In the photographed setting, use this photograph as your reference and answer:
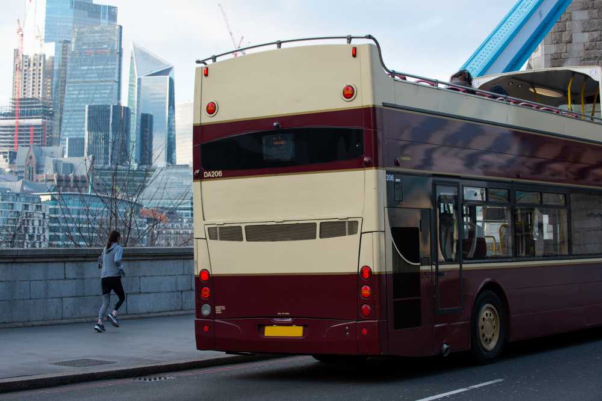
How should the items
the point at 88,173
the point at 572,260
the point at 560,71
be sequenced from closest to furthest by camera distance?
the point at 572,260
the point at 560,71
the point at 88,173

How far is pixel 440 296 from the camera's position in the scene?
942 cm

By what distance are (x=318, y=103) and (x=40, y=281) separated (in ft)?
27.6

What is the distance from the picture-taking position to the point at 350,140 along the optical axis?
8781 millimetres

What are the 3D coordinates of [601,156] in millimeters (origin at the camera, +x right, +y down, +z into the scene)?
(4651, -680, 13312)

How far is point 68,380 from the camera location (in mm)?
9750

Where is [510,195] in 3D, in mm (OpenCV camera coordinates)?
(2655, -61, 10891)

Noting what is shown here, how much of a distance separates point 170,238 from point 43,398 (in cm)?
3432

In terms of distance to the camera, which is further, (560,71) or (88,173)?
(88,173)

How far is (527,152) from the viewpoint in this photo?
11328 millimetres

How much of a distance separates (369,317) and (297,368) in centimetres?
239

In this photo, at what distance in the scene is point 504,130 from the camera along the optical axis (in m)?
10.9

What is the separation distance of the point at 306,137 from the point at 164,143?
1188 inches

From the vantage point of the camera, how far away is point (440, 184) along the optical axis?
9.61 metres

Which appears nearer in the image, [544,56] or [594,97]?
[594,97]

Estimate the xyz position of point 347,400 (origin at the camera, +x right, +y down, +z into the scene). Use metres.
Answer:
(0.42, 1.83, 7.85)

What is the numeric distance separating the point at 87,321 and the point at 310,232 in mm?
8468

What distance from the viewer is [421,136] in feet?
30.8

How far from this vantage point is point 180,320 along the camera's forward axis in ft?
55.0

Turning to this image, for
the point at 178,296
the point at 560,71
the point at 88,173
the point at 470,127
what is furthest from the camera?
the point at 88,173

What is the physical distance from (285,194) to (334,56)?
5.03 ft

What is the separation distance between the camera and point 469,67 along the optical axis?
2858 cm
